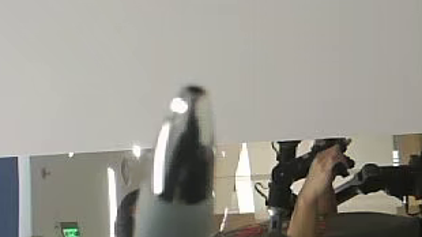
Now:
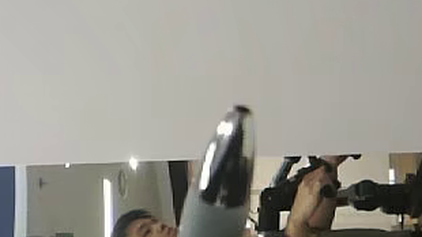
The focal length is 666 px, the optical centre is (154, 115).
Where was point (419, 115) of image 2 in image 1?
out of view
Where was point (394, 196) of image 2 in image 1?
[398, 178]
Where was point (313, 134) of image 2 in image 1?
[309, 116]
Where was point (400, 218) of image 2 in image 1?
[405, 200]
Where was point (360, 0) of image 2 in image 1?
out of view
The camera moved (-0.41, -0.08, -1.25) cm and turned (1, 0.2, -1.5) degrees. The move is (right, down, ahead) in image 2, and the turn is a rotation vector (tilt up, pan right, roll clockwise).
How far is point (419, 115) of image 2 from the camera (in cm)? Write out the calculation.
Same point in image 1: out of view, so can't triangulate
Depth ≈ 104.8 cm
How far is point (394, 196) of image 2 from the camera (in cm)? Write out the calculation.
Same point in image 1: (398, 178)
Lens distortion: small
Without the rotation = (398, 178) rotated by (-1, -0.2, 1.5) degrees = (394, 196)
Parallax in x = 394 - 394 = 0 px, too small to triangulate
Depth ≈ 217.1 cm
